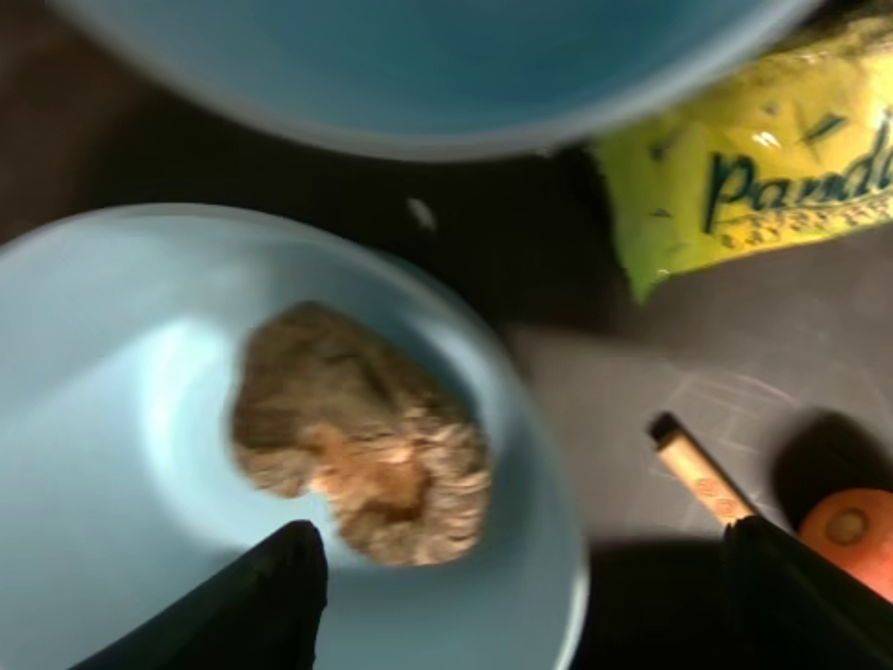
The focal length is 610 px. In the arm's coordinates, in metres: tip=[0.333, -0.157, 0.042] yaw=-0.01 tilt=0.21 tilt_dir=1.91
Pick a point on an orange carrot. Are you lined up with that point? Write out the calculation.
Orange carrot: at (869, 531)
Going straight down, the gripper lands at: (535, 431)
Gap right in the picture ≈ 0.068 m
Gap up in the picture ≈ -0.009 m
Picture right, in the arm's axes = (cos(yaw), sin(yaw)) = (cos(-0.01), sin(-0.01)) = (1.000, -0.010)
Picture up, in the arm's axes = (-sin(yaw), cos(yaw)) = (0.010, 1.000)
Move = gap right · picture right + gap up · picture up = 0.068 · (1.000, -0.010) + (-0.009) · (0.010, 1.000) = (0.068, -0.010) m
New position = tip + move = (0.333, -0.157) + (0.068, -0.010) = (0.401, -0.167) m
Distance to move = √(0.068² + (-0.010)²) = 0.069 m
Lined up (within 0.02 m)? 0.069 ≥ 0.02, so no
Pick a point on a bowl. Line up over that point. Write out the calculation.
Bowl: at (105, 555)
Going straight down, the gripper lands at: (535, 431)
Gap right in the picture ≈ -0.090 m
Gap up in the picture ≈ -0.023 m
Picture right, in the arm's axes = (cos(yaw), sin(yaw)) = (cos(-0.01), sin(-0.01)) = (1.000, -0.010)
Picture up, in the arm's axes = (-sin(yaw), cos(yaw)) = (0.010, 1.000)
Move = gap right · picture right + gap up · picture up = -0.090 · (1.000, -0.010) + (-0.023) · (0.010, 1.000) = (-0.090, -0.022) m
New position = tip + move = (0.333, -0.157) + (-0.090, -0.022) = (0.243, -0.179) m
Distance to move = √((-0.090)² + (-0.022)²) = 0.093 m
Lined up before moving (within 0.02 m)? 0.093 ≥ 0.02, so no
